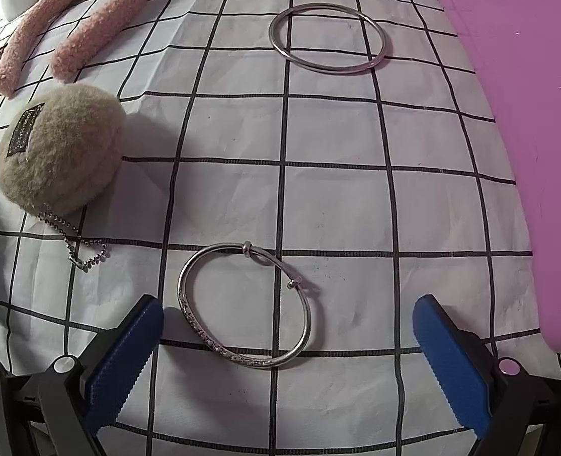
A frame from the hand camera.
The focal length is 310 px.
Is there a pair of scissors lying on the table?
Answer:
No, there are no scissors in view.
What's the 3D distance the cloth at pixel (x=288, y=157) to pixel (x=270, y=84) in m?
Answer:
0.044 m
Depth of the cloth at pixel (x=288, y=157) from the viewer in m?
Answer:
0.129 m
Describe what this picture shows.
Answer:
A gripper with blue pads is held above a white surface with a black grid pattern, where two silver bangles, a fuzzy beige ball with a bead chain and some pink textured items lie beside a pink-purple object.
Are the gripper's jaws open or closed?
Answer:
The gripper's jaws are open.
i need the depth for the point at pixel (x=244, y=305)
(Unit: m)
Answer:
0.110 m
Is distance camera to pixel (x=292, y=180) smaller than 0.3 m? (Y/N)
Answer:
Y
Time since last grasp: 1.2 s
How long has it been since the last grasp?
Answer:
1.2 seconds
